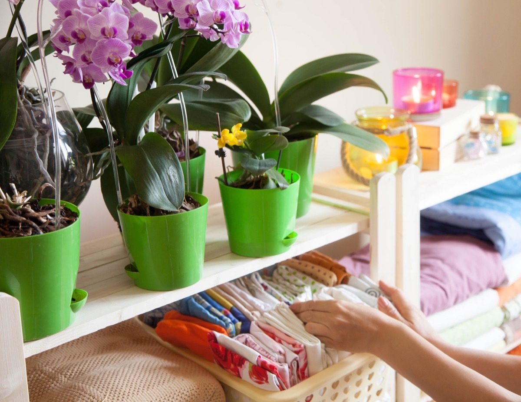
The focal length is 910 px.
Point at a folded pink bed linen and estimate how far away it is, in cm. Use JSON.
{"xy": [446, 269], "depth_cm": 183.2}
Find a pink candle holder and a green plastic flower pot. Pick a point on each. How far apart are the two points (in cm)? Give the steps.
Pink candle holder: at (418, 91), depth ~ 183.5 cm
Green plastic flower pot: at (166, 247), depth ~ 127.9 cm
Offset in the image plane ~ 53.6 cm
Depth offset = 183.5 - 127.9 = 55.6 cm
Distance = sqrt(offset in the image plane**2 + depth offset**2) = sqrt(53.6**2 + 55.6**2) = 77.2 cm
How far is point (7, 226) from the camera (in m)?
1.19
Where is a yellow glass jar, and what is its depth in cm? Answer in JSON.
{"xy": [390, 135], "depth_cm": 165.7}
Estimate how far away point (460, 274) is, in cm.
184.3
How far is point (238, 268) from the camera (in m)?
1.37
